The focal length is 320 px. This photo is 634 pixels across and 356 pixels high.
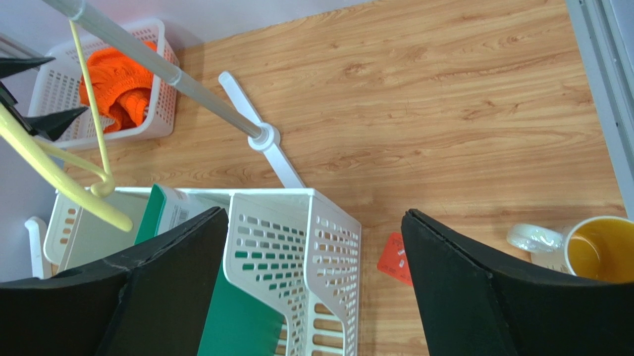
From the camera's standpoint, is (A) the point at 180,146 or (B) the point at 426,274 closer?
(B) the point at 426,274

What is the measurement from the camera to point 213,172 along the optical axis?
0.654m

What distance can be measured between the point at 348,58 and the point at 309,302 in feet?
1.507

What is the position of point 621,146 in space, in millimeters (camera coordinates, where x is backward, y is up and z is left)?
(-466, 45, -455)

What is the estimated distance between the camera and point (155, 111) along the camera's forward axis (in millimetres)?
626

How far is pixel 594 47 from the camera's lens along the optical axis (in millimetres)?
510

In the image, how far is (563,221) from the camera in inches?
17.93

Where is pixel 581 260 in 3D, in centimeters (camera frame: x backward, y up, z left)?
(-42.4, -11.2, -36.1)

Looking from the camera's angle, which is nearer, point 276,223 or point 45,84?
point 276,223

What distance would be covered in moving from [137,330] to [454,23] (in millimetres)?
669

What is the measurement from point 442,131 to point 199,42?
58.9 centimetres

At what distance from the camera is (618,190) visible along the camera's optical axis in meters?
0.446

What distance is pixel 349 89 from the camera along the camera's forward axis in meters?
0.610

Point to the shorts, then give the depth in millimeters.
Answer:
[123, 89], 637 millimeters

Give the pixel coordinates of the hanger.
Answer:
[52,171]

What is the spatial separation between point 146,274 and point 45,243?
1.305 feet

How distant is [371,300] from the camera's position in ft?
1.654

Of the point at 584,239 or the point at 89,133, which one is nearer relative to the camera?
the point at 584,239

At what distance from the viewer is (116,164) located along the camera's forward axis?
741 mm
